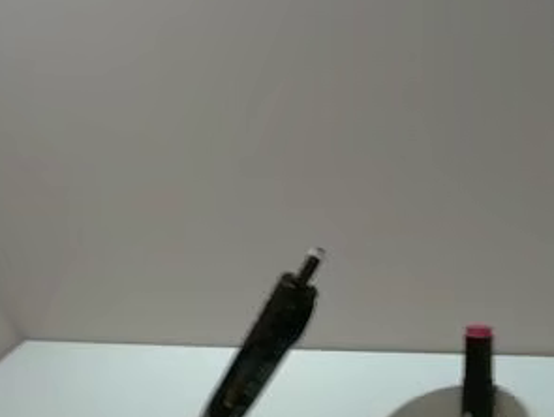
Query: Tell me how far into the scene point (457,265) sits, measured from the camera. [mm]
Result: The z-distance from the camera to point (457,265) is 568 mm.
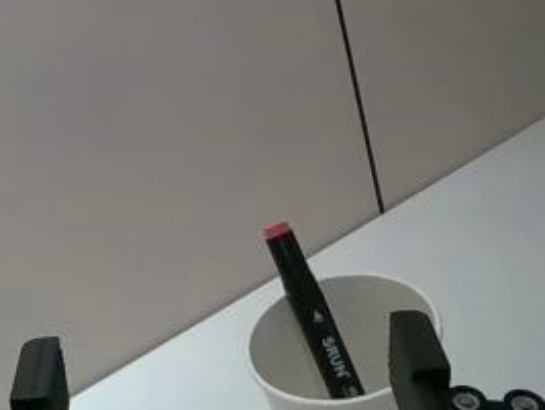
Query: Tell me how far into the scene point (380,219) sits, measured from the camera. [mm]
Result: The z-distance from the camera to point (380,219) is 647 mm.
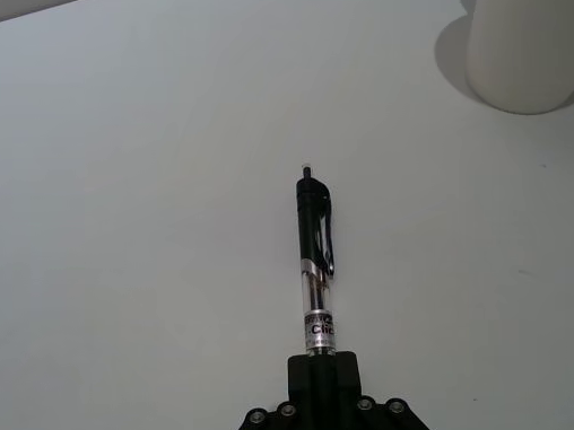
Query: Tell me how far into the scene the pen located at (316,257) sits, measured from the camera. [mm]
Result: The z-distance from the camera to the pen located at (316,257) is 181 mm.
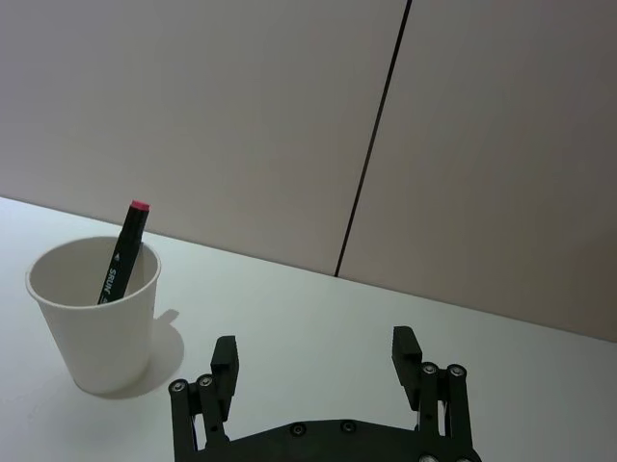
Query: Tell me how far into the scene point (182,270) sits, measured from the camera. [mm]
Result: The z-distance from the camera to point (182,270) is 474 mm.
